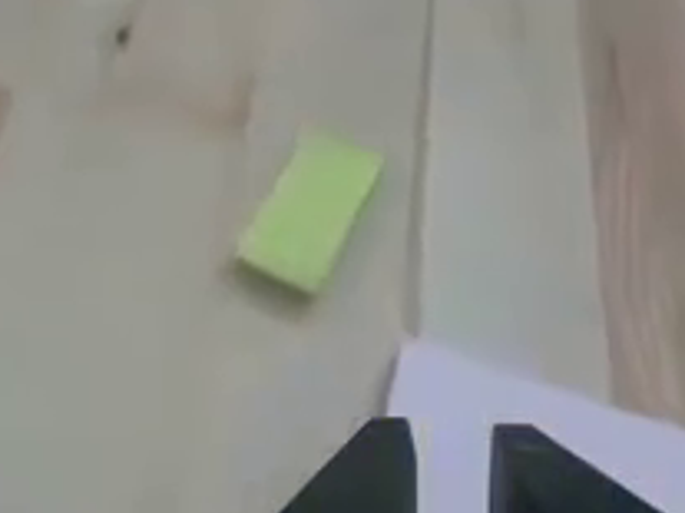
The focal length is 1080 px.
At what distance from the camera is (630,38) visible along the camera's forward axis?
313 millimetres

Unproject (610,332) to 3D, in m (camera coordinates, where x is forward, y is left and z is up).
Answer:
(0.242, -0.060, -0.017)

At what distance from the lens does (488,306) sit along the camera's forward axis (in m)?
0.237

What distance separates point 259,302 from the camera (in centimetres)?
22.2

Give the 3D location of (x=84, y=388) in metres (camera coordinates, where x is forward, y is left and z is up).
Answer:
(0.200, 0.048, -0.025)

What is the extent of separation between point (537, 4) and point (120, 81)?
12.8cm

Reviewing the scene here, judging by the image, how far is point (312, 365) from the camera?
21.5 cm

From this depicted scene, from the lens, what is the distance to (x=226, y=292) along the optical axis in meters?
0.221

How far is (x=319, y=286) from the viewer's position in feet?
0.746

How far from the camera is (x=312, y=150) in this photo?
0.814 feet

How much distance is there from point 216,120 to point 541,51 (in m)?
0.100

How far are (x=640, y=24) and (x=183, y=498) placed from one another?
0.672 ft

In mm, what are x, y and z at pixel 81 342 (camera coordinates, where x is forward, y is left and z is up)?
(205, 50, -16)

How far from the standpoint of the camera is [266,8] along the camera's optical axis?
27.9 cm

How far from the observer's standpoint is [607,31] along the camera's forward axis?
31.2 cm
